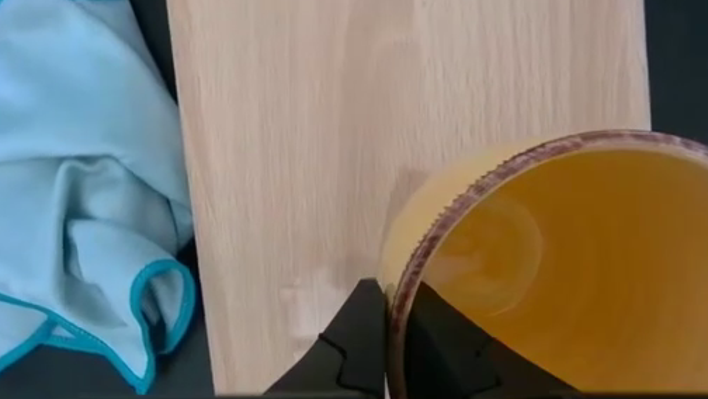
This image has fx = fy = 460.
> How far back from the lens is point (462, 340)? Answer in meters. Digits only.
0.073
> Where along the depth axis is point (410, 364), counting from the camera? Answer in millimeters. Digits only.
86
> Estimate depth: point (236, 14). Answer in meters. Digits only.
0.197
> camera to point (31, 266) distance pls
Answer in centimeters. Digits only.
20.7
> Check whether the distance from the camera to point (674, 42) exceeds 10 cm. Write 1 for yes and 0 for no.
1
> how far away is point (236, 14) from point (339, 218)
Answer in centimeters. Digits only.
9.7
